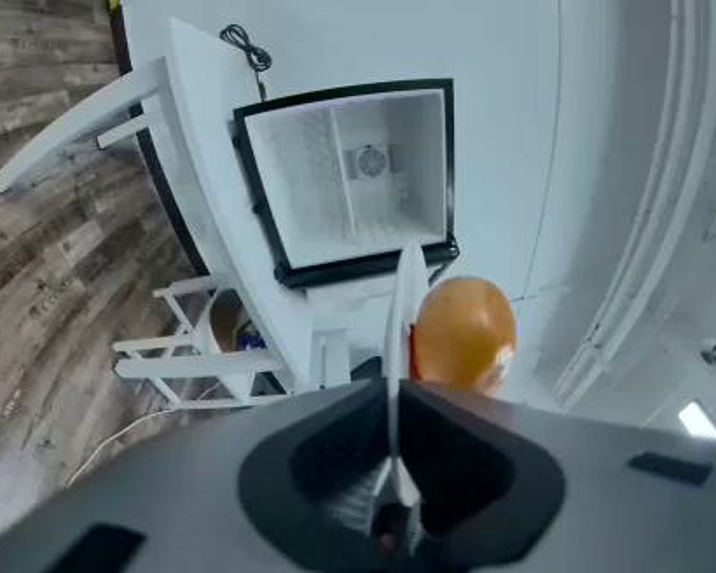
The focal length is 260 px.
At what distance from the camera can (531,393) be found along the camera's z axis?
102.31 inches

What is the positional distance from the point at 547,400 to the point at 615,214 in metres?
2.192

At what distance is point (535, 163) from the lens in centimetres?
118.0

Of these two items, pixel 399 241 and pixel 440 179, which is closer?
pixel 440 179

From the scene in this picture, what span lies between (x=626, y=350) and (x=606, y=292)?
0.595 meters

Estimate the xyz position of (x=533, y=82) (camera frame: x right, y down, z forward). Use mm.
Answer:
(859, -1013, 902)

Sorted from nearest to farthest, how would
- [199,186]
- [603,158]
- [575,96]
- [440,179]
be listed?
[199,186] → [440,179] → [575,96] → [603,158]

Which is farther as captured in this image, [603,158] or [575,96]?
[603,158]

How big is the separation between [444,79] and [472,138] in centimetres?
83.8

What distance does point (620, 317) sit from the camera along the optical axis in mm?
1464

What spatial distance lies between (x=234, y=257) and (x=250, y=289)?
8.1cm

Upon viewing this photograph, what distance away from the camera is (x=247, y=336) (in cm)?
101.0

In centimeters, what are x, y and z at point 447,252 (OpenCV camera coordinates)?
(23.2, -8.6, 65.1)

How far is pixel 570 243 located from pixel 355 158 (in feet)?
5.837

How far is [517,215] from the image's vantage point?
1.394m

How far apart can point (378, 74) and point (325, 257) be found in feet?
2.674

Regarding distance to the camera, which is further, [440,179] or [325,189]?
[325,189]

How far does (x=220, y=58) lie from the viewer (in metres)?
0.421

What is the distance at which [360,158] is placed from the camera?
0.707 meters

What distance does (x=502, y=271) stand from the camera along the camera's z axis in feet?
5.478

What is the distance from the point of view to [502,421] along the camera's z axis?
0.069m

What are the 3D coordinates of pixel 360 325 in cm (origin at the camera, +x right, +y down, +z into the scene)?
(1.5, 25.9, 174.2)

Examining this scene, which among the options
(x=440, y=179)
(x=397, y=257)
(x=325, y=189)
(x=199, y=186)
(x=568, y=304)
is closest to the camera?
(x=199, y=186)
